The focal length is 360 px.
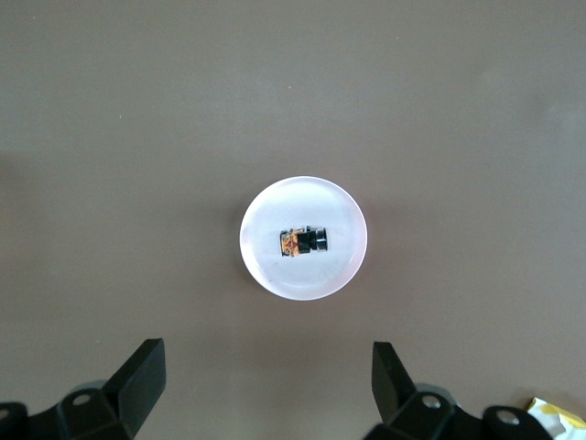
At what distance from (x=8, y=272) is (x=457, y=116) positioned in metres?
0.70

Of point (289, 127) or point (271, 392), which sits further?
point (271, 392)

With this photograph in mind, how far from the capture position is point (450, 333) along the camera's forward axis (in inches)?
22.31

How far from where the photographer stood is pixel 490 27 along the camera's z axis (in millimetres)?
478

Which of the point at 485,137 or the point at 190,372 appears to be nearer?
the point at 485,137

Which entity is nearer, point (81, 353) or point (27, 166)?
point (27, 166)

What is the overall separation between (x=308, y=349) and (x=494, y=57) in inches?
20.04

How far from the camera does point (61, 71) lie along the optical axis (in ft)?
1.57

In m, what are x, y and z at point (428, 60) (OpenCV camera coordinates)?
(0.184, -0.221, 0.485)

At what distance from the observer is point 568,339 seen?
573 millimetres

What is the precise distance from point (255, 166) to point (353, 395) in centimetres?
40.7

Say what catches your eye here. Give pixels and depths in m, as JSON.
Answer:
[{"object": "switch", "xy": [303, 242], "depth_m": 0.501}]

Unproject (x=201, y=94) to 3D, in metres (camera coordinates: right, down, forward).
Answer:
(-0.129, -0.175, 0.487)

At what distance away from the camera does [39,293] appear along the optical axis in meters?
0.54

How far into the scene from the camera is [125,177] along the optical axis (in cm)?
50.7

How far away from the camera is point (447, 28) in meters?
0.48

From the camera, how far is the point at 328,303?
0.55m

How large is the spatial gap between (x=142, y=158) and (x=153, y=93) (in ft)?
0.30
